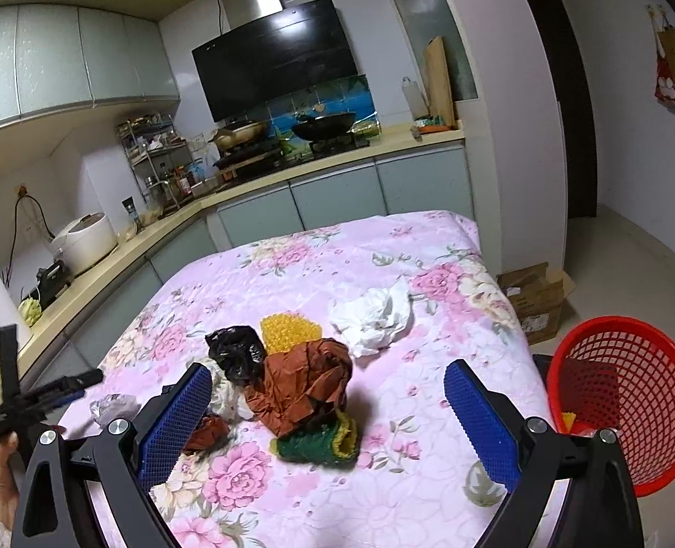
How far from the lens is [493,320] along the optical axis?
0.863ft

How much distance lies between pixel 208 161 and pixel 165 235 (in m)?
0.81

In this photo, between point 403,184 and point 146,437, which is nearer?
point 146,437

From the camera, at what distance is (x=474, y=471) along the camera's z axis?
0.480ft

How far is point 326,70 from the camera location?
4.152ft

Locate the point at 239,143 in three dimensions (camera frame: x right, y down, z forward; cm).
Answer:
(-46.4, -63.3, 125.4)

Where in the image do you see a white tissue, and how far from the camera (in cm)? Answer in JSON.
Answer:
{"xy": [373, 323], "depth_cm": 28.1}

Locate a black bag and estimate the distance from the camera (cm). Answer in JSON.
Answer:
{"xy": [235, 353], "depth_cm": 22.5}

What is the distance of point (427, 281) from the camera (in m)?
0.35

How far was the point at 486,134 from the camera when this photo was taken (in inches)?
31.21

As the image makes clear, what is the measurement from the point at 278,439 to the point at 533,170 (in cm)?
104.8

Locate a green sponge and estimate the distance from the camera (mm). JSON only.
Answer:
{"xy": [316, 442], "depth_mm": 180}

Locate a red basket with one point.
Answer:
(626, 401)

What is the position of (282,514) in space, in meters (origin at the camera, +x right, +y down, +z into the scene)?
(-0.038, 0.169, 0.152)

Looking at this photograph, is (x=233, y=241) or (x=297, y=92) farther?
(x=297, y=92)

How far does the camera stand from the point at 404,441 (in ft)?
0.61

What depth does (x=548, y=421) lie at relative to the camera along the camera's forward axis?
15.8cm

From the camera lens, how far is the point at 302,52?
47.66 inches

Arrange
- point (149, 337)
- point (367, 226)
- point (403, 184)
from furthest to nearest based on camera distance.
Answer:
point (403, 184) → point (367, 226) → point (149, 337)

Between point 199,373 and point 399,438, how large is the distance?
15.9 centimetres

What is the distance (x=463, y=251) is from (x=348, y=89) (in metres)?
1.42
